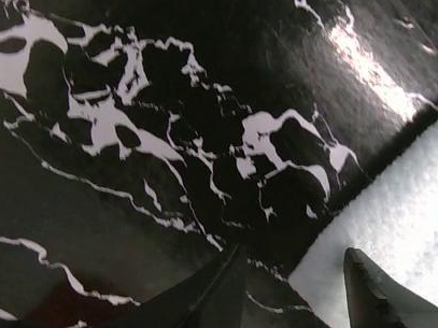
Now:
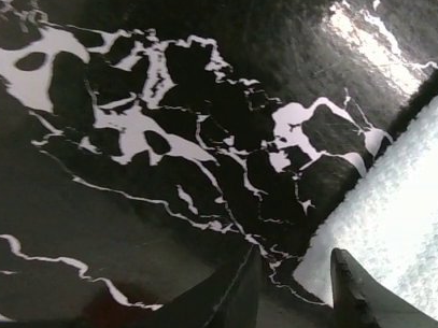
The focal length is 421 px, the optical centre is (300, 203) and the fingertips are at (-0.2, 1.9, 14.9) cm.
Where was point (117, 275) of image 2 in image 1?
[76, 263]
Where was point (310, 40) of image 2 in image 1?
[284, 54]
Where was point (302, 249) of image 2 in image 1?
[261, 255]
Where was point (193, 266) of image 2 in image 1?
[152, 260]
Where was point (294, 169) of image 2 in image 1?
[259, 176]
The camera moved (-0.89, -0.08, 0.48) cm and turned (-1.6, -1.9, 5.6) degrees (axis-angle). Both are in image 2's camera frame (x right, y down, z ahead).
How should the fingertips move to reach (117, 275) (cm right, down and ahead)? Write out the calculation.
Match in image 1: (76, 263)
Lens distortion: small, but the shift is too small to rely on once the turn is undone
Depth by eye ≈ 16.0 cm
Right of the camera = (x - centre x) · depth / focal length = (117 - 300) · 16.0 / 421 = -7.0 cm
Down from the camera = (y - centre y) · depth / focal length = (275 - 203) · 16.0 / 421 = 2.7 cm
From the fingertips = (right, down, depth) - fingertips = (-7.0, 2.7, 16.0) - (-0.2, 1.9, 14.9) = (-6.8, 0.8, 1.1) cm
Would closing now pinch that exact spot? no
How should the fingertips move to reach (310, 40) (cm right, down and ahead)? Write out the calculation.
Match in image 1: (284, 54)
Lens distortion: small
With the camera's turn undone = (284, 54) rotated by (1.6, 1.9, -5.6) degrees = (283, 42)
Parallax in x = 283 - 310 = -27 px
Pixels from centre = 283 - 300 = -17 px
Depth = (focal length · move right - pixels from centre · move ahead) / parallax = (421 · (-0.89) - (-17) · 0.48) / (-27) = (-374.69 - (-8.16)) / (-27) = -366.53 / (-27) = 13.6 cm
Right of the camera = (x - centre x) · depth / focal length = (310 - 300) · 13.6 / 421 = 0.3 cm
Down from the camera = (y - centre y) · depth / focal length = (40 - 203) · 13.6 / 421 = -5.3 cm
From the fingertips = (right, down, depth) - fingertips = (0.3, -5.3, 13.6) - (-0.2, 1.9, 14.9) = (0.5, -7.2, -1.3) cm
Would closing now pinch that exact spot? no
